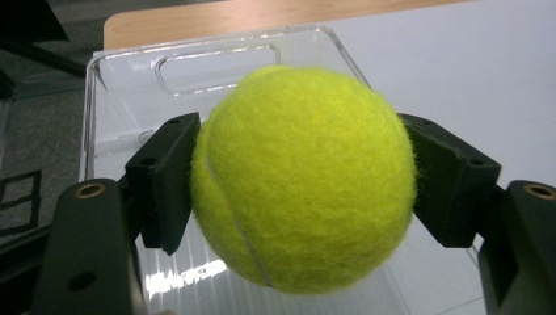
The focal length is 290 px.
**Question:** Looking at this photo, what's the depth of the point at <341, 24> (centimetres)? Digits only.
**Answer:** 33.2

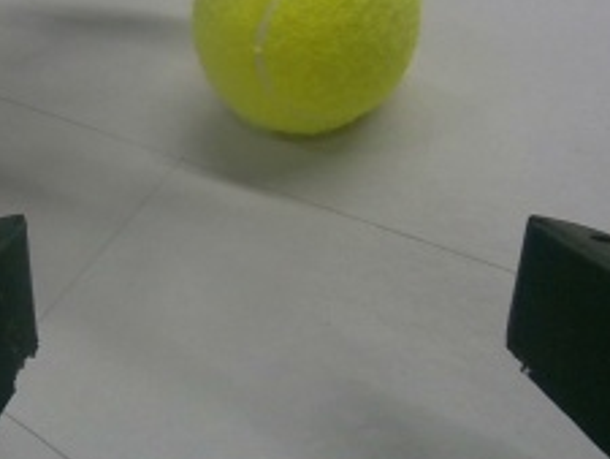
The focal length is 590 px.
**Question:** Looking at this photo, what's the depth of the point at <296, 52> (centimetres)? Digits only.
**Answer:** 15.3

